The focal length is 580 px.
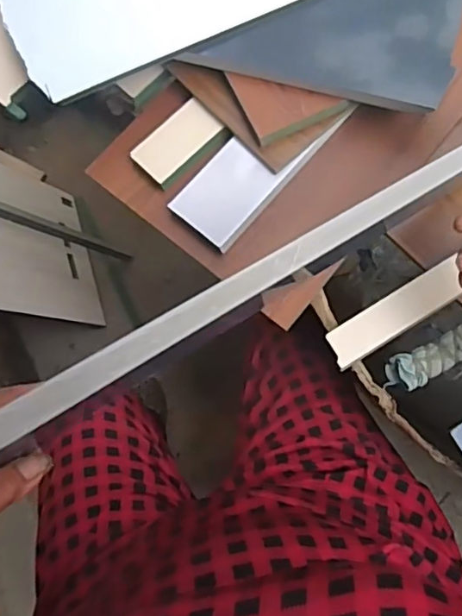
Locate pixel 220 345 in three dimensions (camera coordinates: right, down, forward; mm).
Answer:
(-19, 71, 1126)

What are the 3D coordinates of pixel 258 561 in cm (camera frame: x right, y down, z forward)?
(1.7, 14.9, 34.9)

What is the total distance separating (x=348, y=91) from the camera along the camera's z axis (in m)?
0.533

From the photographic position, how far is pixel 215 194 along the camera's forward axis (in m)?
0.556

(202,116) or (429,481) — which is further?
(429,481)

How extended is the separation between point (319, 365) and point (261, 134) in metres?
0.236

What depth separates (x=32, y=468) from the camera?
34.2 cm

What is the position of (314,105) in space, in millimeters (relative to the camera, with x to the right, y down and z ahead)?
(79, -192, 533)

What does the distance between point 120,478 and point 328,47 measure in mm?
462

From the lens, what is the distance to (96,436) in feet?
1.977

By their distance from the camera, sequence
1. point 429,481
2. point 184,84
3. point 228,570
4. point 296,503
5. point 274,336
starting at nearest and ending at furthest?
point 228,570, point 296,503, point 184,84, point 274,336, point 429,481

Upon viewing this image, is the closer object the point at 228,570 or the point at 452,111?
the point at 228,570

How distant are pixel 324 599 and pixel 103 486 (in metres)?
0.354

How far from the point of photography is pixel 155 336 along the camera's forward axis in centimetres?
31.2

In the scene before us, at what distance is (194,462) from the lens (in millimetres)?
1078

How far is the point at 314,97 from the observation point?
0.534 m

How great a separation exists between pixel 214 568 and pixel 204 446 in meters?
0.745

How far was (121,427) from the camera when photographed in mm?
619

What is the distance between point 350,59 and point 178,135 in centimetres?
18.3

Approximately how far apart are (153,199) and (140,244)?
594 millimetres

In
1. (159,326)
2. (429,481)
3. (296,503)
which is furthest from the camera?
(429,481)

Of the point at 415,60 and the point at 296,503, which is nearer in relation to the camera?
the point at 296,503

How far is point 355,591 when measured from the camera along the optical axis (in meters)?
0.257
